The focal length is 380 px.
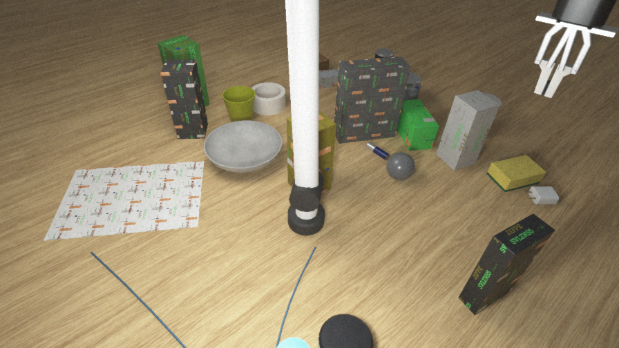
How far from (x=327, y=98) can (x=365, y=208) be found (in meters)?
0.459

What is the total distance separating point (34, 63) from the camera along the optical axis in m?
1.279

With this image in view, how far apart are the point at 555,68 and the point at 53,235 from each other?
5.223ft

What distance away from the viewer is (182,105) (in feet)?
3.045

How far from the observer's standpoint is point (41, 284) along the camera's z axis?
2.225 feet

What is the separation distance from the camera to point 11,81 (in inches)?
46.93

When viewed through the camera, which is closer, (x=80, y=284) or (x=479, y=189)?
(x=80, y=284)

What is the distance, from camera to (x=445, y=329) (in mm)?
635

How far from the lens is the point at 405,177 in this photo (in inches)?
34.08

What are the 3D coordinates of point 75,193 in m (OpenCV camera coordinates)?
(-0.520, 0.044, 0.843)

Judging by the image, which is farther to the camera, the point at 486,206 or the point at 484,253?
the point at 486,206

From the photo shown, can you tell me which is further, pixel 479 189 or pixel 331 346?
pixel 479 189

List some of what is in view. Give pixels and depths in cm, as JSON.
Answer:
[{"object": "box", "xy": [185, 98], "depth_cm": 91.6}, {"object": "charger", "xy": [543, 195], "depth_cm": 84.0}]

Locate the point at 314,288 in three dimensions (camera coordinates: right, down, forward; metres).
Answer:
(0.009, 0.207, 0.686)

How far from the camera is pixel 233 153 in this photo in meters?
0.952

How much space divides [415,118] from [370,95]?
0.139 m

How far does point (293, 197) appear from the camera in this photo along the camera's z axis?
0.707 metres

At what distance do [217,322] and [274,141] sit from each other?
18.39 inches
